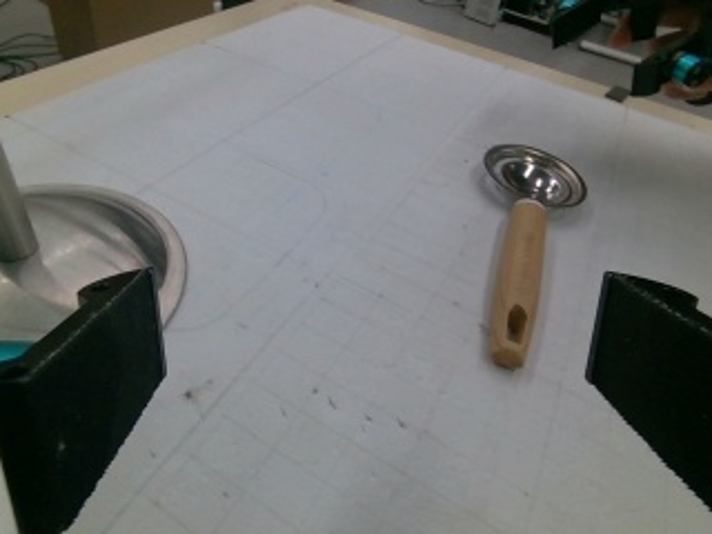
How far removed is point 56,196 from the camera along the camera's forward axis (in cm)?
26.3

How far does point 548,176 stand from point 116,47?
387 millimetres

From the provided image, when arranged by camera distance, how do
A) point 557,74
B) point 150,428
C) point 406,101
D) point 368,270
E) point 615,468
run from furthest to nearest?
point 557,74 > point 406,101 > point 368,270 > point 615,468 > point 150,428

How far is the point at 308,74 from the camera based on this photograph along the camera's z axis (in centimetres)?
44.2

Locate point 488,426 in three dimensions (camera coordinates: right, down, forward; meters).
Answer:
(0.056, 0.068, 0.210)

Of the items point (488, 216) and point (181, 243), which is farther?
point (488, 216)

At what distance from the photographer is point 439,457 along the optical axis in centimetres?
19.6

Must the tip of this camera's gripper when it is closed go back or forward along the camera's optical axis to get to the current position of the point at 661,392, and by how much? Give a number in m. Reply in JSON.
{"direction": "back", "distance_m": 0.034}

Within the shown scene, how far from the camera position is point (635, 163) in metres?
0.419

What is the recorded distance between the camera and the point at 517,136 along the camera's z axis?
1.375 ft

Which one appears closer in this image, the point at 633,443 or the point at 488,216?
the point at 633,443

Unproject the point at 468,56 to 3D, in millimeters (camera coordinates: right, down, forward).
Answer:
(124, -234, 544)

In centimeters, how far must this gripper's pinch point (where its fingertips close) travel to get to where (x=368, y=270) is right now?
15.4

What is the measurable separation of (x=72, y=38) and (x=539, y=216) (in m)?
1.778

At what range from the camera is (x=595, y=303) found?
281 millimetres

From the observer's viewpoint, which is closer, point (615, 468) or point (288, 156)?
point (615, 468)

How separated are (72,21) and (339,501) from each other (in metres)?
1.842

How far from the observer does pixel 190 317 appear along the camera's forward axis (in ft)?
0.732

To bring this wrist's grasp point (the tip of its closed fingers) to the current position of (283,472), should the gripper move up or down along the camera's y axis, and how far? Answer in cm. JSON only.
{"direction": "down", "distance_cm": 7.0}

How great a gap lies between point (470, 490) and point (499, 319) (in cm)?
8.4

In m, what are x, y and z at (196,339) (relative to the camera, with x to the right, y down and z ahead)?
(-0.072, 0.033, 0.215)

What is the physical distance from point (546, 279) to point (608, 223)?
9.2 cm

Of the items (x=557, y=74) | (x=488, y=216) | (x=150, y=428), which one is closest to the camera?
(x=150, y=428)

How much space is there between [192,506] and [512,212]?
24.0 cm

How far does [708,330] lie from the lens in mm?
72

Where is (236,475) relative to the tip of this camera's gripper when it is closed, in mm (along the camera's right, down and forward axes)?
(-47, 69, 62)

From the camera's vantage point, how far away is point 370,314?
24.4 centimetres
